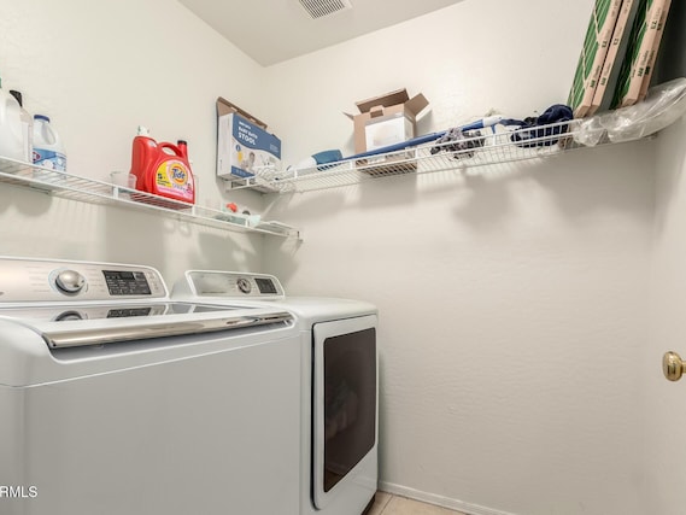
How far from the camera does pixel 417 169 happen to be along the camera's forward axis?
73.7 inches

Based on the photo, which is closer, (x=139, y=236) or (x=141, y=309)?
(x=141, y=309)

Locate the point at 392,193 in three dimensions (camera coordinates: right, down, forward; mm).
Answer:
(270, -350, 1948)

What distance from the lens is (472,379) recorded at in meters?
1.72

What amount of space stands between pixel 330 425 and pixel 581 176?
4.81 feet

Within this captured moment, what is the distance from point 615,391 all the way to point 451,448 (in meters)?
0.75

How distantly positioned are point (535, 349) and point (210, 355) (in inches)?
56.2

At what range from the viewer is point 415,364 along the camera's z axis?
1843 millimetres

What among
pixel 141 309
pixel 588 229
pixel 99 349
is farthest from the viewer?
pixel 588 229

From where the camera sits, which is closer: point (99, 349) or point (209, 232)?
point (99, 349)

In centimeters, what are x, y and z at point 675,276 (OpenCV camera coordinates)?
(105, 6, 113)

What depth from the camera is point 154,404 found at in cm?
67

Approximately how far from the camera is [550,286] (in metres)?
1.59

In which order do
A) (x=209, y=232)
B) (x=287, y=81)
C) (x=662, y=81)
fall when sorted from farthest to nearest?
(x=287, y=81) → (x=209, y=232) → (x=662, y=81)

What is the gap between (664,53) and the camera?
1.25 metres

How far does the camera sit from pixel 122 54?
1.53 meters

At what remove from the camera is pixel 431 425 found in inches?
70.6

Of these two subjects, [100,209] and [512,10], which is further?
[512,10]

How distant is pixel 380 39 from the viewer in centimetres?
205

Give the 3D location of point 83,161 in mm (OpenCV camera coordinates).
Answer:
(-1022, -381, 1384)

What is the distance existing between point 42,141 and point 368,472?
1.84 m

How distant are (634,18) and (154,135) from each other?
1.88 m

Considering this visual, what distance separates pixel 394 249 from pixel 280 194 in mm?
861
